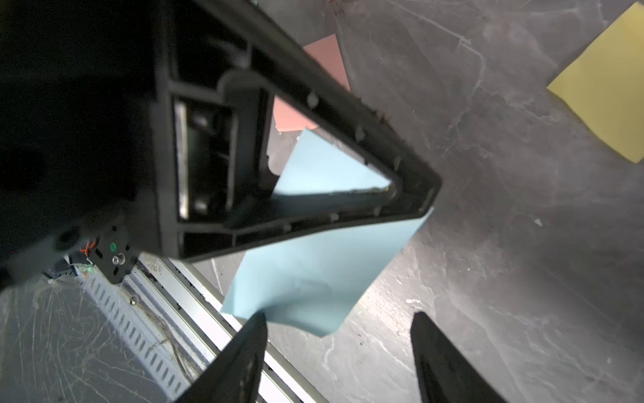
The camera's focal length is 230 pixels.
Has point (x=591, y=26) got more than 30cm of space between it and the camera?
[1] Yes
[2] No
2
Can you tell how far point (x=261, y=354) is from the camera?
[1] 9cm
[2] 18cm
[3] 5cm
1
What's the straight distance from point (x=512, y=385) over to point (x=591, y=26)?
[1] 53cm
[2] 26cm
2
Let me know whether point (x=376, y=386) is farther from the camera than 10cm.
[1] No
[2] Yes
2
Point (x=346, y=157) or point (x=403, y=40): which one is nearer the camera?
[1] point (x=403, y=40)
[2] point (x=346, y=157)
2
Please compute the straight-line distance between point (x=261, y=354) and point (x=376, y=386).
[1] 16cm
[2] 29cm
1
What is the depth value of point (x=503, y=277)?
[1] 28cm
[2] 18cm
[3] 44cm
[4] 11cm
2
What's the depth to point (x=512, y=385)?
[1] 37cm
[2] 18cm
2
